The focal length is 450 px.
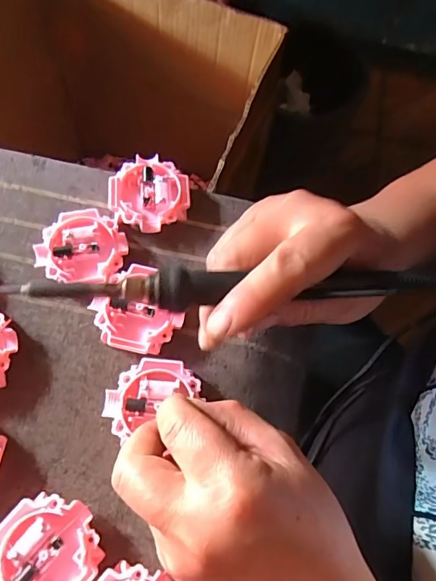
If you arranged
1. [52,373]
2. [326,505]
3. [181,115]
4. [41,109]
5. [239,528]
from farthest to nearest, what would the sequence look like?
1. [41,109]
2. [181,115]
3. [52,373]
4. [326,505]
5. [239,528]

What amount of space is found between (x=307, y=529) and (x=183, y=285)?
0.120 meters

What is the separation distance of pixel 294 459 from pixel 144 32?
2.240ft

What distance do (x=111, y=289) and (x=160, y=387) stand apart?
0.243 feet

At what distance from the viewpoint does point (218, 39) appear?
658 millimetres

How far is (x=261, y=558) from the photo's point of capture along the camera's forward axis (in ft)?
0.605

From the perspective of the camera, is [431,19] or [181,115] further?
[431,19]

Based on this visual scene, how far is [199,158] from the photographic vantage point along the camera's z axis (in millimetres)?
919

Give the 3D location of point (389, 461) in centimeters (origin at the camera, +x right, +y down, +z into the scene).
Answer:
(11.7, 11.6, 30.6)

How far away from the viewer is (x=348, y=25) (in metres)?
1.068

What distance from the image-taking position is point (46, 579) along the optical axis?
0.728 ft

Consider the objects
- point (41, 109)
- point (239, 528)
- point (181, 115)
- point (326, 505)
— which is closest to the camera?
point (239, 528)

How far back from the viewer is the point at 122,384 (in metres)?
0.256

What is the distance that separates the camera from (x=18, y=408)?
0.260 metres

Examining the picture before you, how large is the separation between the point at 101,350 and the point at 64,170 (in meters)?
0.131

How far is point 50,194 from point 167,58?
515 millimetres

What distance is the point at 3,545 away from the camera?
0.225 metres

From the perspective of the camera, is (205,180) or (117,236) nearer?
(117,236)

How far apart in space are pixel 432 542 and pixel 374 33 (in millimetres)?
1212

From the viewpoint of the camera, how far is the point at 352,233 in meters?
0.212

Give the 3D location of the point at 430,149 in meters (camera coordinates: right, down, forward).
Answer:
(0.586, -0.389, 1.246)

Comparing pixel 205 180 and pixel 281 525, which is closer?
pixel 281 525

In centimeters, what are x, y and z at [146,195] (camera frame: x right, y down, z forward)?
(-4.7, -6.3, 29.8)
